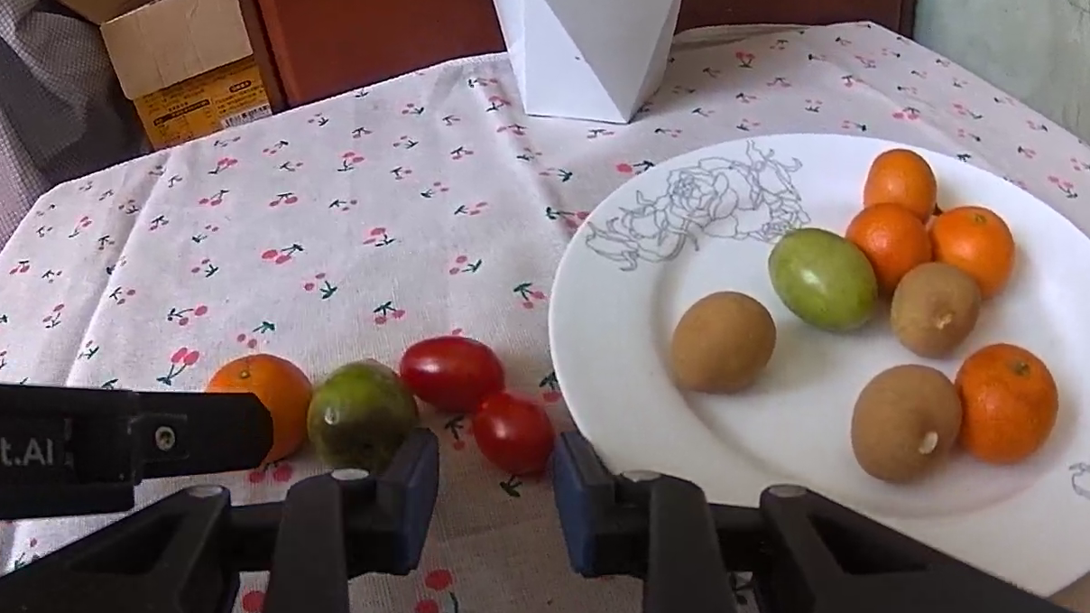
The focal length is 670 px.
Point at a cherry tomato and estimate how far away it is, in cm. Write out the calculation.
Location: (512, 431)
Edge pixels: (499, 469), (523, 397)
Apparent size = √((523 - 499)² + (469 - 397)²) = 76 px
Real size ≈ 1.9 cm
Distance from the camera = focal length · real size / apparent size = 670 · 1.9 / 76 = 16.8 cm
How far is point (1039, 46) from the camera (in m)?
0.295
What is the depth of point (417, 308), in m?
0.227
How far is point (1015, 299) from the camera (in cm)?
17.6
